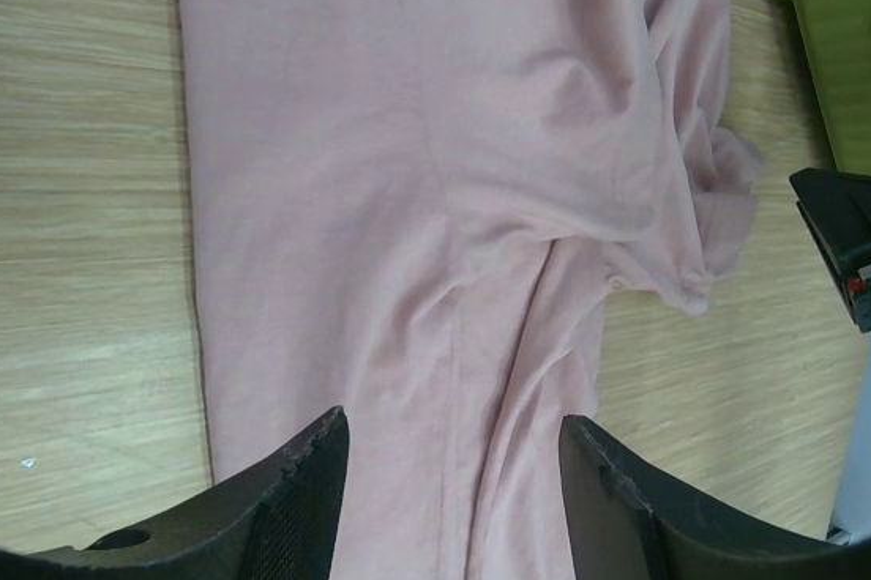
Question: Give the lateral move that would center the gripper on the pink cloth at 444,153. (in cm)
Answer: Left: 0.8 centimetres.

Question: Along the approach vector, what's the offset from the TCP to the pink cloth at 444,153 (cm)?
Answer: 16.9 centimetres.

